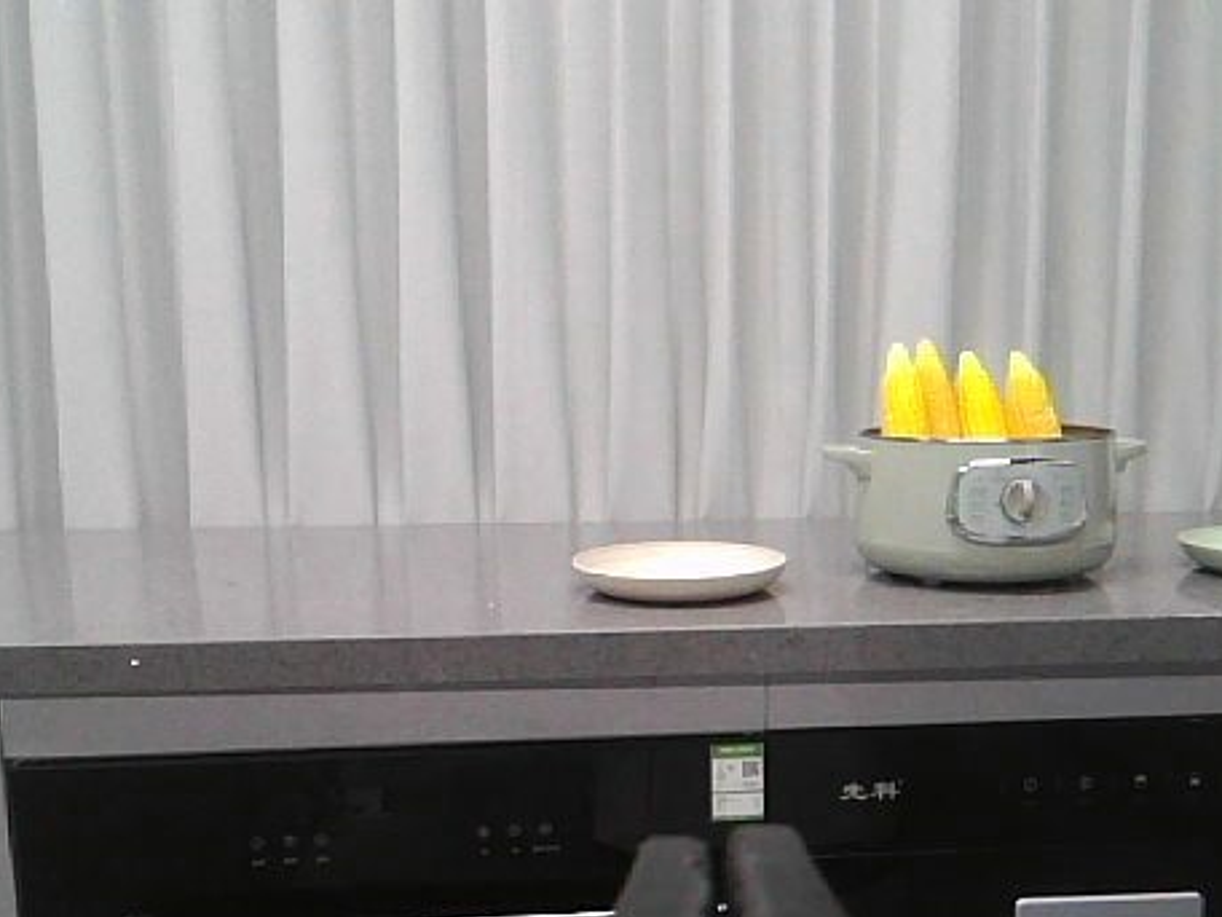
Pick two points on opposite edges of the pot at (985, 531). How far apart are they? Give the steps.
Actual size ≈ 12.1 cm
Opposite edges: (984, 442), (986, 581)
Size in the image = √((986 - 984)² + (581 - 442)²) = 139 px
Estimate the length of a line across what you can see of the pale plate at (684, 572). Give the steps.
Actual size ≈ 17.4 cm
Opposite edges: (577, 572), (778, 572)
Size in the image = 778 - 577 = 201 px
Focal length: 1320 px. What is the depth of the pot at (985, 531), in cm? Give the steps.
Distance from the camera = focal length · actual size / size in the image = 1320 · 12.1 / 139 = 114.9 cm
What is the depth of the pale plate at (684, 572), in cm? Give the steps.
Distance from the camera = focal length · actual size / size in the image = 1320 · 17.4 / 201 = 114.3 cm
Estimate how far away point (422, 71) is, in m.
1.531
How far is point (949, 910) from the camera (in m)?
1.117
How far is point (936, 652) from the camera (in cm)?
106.2
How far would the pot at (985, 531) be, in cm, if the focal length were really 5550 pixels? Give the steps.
Distance from the camera = focal length · actual size / size in the image = 5550 · 12.1 / 139 = 483.1 cm
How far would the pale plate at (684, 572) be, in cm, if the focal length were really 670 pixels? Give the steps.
Distance from the camera = focal length · actual size / size in the image = 670 · 17.4 / 201 = 58.0 cm
